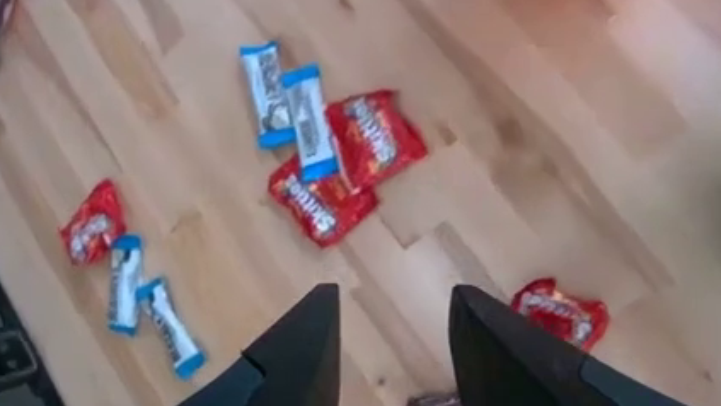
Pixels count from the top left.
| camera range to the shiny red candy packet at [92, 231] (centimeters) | 52 |
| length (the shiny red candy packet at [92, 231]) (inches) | 3 |
